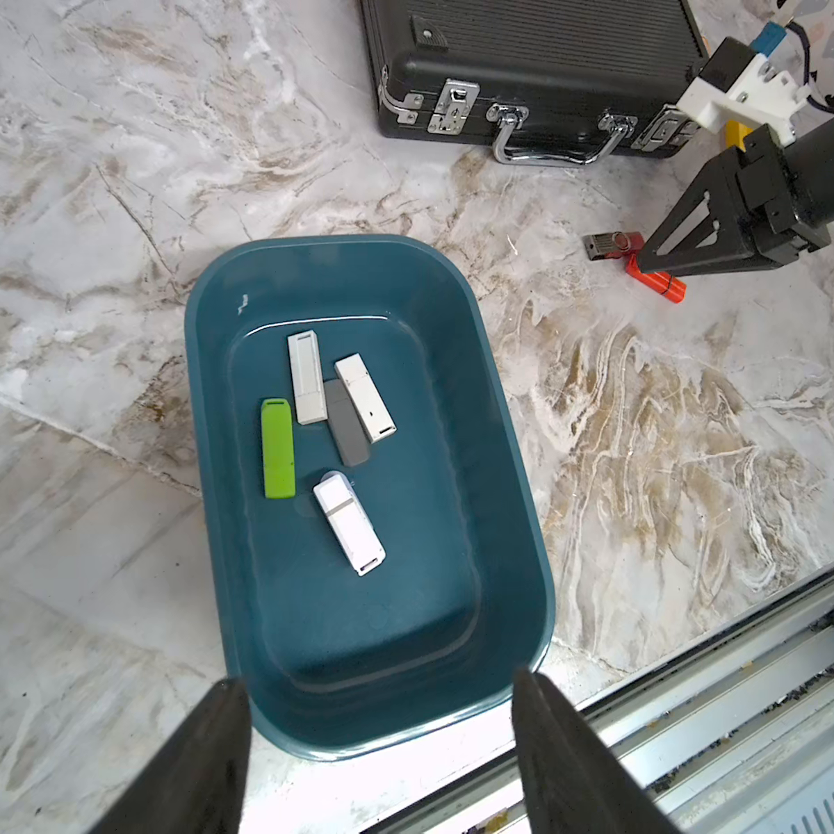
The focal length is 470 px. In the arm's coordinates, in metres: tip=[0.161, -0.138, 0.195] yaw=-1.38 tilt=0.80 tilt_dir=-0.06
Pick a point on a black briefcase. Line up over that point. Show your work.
Black briefcase: pixel (555, 82)
Where the gripper would land: (303, 624)
Offset right in the picture: about 0.164 m
Offset up in the picture: about 0.357 m
Picture right, in the arm's axes = (cos(yaw), sin(yaw)) = (cos(-1.38), sin(-1.38)) = (0.190, -0.982)
Picture up, in the arm's axes = (-sin(yaw), cos(yaw)) = (0.982, 0.190)
Move = offset right * picture right + offset up * picture up = 0.164 * (0.190, -0.982) + 0.357 * (0.982, 0.190) = (0.382, -0.093) m
New position = tip + move = (0.161, -0.138) + (0.382, -0.093) = (0.543, -0.231) m
Length of the move = sqrt(0.382^2 + (-0.093)^2) = 0.393 m
Already lined up (within 0.02 m)? 0.393 >= 0.02, so no
